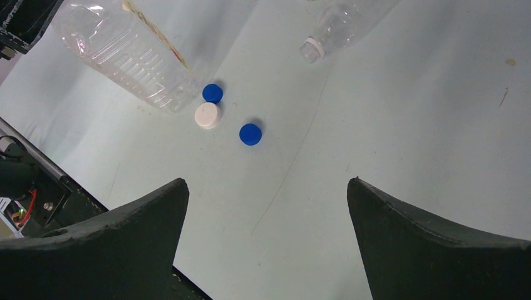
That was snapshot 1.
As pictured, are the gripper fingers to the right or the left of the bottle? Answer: Right
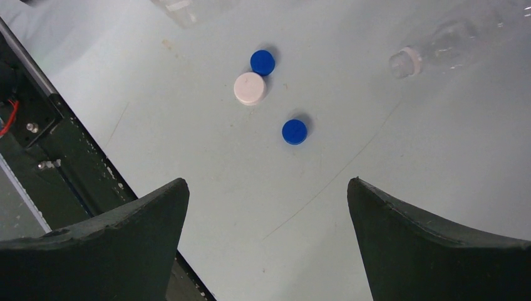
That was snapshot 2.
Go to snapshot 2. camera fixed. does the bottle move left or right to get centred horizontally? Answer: Left
